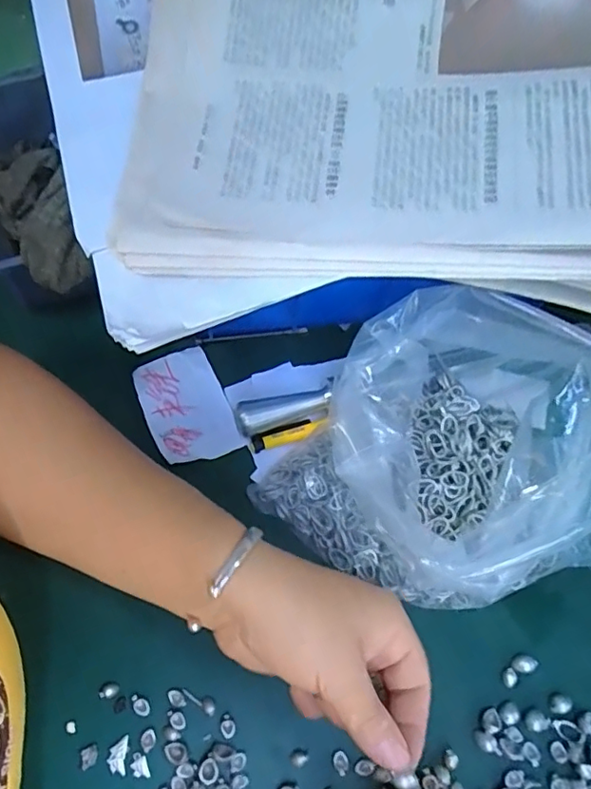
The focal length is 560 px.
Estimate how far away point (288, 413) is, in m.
0.340
